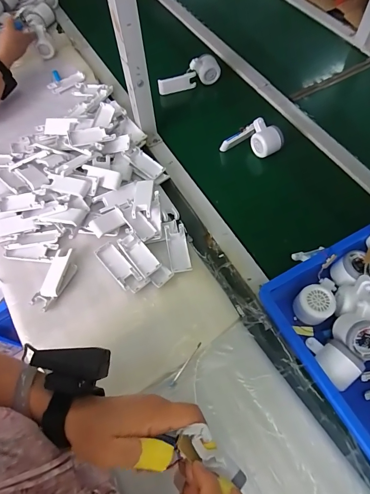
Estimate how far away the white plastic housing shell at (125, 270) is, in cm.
61.8
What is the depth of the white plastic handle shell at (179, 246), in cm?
63.6
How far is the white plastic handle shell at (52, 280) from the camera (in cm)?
61.6
